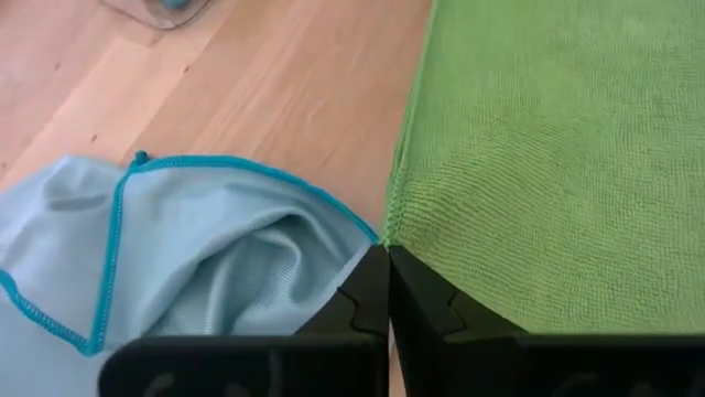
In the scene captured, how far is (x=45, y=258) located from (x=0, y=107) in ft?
0.686

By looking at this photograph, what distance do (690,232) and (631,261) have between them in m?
0.026

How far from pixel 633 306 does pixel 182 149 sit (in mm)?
254

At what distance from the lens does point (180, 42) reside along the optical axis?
0.273 m

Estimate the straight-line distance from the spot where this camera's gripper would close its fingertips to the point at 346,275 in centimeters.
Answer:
5.3

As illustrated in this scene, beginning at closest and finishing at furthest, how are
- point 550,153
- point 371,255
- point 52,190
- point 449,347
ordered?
point 449,347 < point 371,255 < point 550,153 < point 52,190

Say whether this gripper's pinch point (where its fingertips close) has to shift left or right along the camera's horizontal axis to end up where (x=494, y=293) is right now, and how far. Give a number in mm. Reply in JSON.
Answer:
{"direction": "right", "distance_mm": 43}

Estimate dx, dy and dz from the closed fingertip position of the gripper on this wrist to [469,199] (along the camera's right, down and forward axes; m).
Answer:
(0.036, -0.020, 0.034)

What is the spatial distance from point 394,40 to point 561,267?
0.529ft

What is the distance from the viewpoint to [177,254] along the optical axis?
18.0cm

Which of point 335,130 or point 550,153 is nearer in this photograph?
point 550,153

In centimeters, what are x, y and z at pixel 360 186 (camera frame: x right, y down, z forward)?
(0.3, -0.8, 19.3)

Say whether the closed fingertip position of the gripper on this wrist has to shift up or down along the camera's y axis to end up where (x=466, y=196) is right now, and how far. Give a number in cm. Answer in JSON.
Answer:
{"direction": "up", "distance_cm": 2.1}

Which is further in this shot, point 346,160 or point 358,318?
point 346,160

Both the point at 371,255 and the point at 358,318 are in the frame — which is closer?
the point at 358,318

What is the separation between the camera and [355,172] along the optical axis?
0.197m

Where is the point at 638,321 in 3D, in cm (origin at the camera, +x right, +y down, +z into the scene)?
(10.7, 4.5, 13.4)

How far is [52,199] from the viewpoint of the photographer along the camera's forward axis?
20.3 centimetres

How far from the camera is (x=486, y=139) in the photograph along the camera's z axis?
157 mm

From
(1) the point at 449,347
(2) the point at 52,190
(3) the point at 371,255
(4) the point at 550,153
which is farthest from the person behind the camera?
(2) the point at 52,190

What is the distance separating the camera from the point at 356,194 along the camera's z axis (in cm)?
19.3

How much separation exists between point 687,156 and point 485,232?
9.6cm

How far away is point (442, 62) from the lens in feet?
0.561

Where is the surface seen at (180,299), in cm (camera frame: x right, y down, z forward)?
(-8.8, 4.9, 17.8)

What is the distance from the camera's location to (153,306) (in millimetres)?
178

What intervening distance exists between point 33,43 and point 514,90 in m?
0.413

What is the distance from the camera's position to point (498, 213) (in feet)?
0.482
